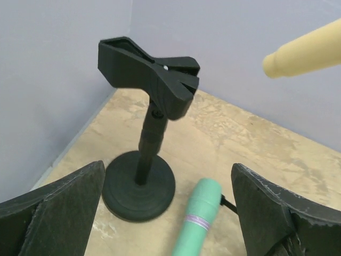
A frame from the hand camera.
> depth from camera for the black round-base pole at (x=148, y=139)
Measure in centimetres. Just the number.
23.9
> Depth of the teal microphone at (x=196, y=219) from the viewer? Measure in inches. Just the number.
11.8
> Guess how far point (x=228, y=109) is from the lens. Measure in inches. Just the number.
19.3
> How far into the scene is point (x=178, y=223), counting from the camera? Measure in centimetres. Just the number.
32.9
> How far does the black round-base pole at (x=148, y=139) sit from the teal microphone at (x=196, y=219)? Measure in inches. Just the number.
5.4
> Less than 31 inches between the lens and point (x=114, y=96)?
yes
